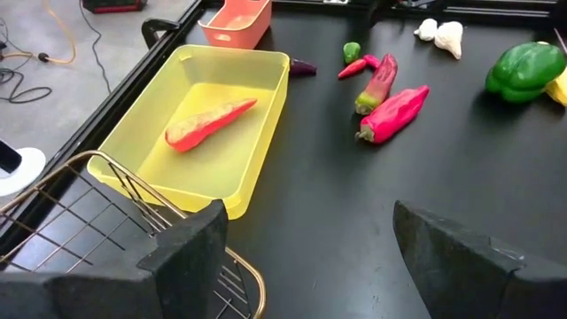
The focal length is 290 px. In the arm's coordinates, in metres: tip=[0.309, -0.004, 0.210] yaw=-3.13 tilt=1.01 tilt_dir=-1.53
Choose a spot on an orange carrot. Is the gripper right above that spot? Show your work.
Orange carrot: at (208, 124)
Going straight down, the gripper lands at: (305, 317)
Gap right in the picture ≈ -0.127 m
Gap up in the picture ≈ 0.237 m
Picture right, in the arm's axes = (cos(yaw), sin(yaw)) = (cos(-3.13), sin(-3.13)) = (-1.000, -0.012)
Picture up, in the arm's axes = (-sin(yaw), cos(yaw)) = (0.012, -1.000)
Move = gap right × picture right + gap up × picture up = -0.127 × (-1.000, -0.012) + 0.237 × (0.012, -1.000) = (0.130, -0.235) m
Goal = tip + move = (0.309, -0.004) + (0.130, -0.235) = (0.439, -0.239) m
Length of the move = √(0.130² + (-0.235)²) = 0.269 m
Lined up (within 0.02 m)? 0.269 ≥ 0.02, so no
